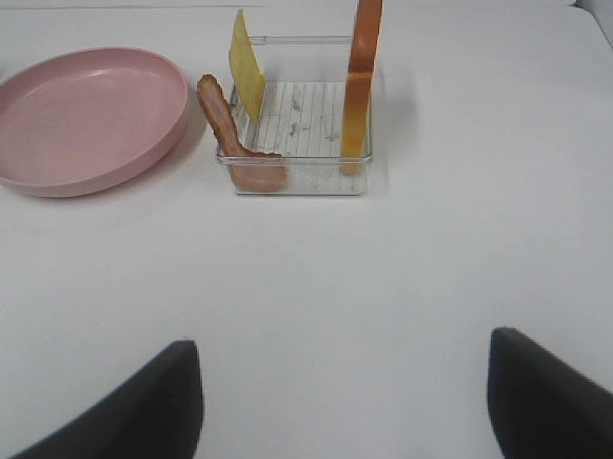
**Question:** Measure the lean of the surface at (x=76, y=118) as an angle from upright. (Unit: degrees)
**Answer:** 89°

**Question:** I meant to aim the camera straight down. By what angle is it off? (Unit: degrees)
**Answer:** 40°

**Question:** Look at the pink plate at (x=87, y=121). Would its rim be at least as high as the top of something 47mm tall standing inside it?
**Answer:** No

